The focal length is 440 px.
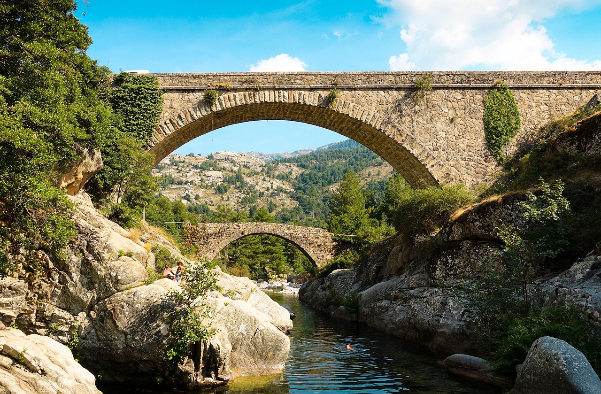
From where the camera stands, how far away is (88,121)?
12461mm

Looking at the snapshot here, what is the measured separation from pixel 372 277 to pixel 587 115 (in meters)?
10.4

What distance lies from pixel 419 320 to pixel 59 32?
12536 mm

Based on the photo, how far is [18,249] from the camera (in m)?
9.66

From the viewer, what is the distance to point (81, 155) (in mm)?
11195

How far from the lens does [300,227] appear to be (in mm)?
34469

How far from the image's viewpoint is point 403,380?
8891mm

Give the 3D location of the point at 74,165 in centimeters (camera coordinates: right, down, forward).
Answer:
(-647, -92, 1260)

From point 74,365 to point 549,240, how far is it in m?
9.94

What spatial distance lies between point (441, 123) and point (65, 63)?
13684 mm

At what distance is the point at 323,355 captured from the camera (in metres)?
11.4

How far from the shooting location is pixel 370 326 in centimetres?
1609

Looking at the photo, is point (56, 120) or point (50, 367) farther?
point (56, 120)

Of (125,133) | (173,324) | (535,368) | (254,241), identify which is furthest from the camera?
(254,241)

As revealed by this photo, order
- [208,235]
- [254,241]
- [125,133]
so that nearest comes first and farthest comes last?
[125,133] → [208,235] → [254,241]

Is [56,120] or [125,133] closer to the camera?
[56,120]

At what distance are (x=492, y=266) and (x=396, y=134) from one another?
299 inches

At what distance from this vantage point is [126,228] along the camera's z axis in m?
15.6

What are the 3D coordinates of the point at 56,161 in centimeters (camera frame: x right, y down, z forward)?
(-533, -78, 961)

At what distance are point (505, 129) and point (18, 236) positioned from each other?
1730 cm

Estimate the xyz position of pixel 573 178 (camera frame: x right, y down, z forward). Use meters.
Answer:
(7.11, -0.49, 11.48)

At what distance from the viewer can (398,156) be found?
19250 millimetres

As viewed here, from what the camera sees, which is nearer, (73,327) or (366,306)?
(73,327)
